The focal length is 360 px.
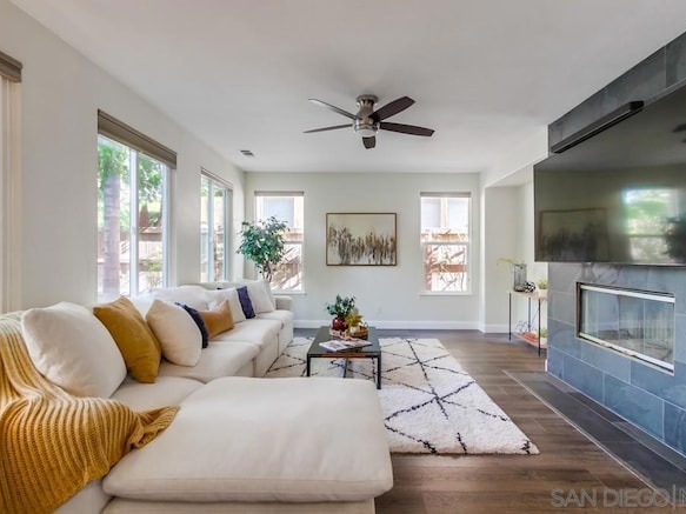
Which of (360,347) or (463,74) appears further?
(360,347)

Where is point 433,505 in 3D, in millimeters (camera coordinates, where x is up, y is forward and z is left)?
(-1186, 1712, -435)

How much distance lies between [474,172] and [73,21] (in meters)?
4.97

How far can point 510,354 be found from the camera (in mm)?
4141

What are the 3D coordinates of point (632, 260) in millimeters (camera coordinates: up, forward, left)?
(-22, 2207, -1820)

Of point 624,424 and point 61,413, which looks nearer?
point 61,413

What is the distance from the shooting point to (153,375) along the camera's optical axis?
2058mm

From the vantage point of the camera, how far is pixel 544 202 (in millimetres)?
3176

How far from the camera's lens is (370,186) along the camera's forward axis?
5656 millimetres

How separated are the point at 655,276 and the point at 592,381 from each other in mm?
1078

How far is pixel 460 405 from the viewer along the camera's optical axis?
8.97 feet

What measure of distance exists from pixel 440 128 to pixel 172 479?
3.53 m

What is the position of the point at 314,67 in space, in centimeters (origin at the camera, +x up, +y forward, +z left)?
(128, 246, 19)

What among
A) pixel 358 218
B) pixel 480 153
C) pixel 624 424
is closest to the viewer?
pixel 624 424

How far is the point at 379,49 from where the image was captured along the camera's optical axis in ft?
7.33

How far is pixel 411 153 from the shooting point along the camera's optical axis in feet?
14.9

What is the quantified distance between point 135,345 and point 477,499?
1.97 meters

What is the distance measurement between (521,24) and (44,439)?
2.81 metres

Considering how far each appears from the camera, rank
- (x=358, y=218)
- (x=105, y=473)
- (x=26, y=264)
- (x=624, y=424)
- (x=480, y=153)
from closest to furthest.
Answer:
1. (x=105, y=473)
2. (x=26, y=264)
3. (x=624, y=424)
4. (x=480, y=153)
5. (x=358, y=218)

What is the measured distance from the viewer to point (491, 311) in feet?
17.6

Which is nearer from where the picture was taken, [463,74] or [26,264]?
[26,264]

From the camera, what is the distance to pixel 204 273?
461cm

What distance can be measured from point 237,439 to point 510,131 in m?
3.70
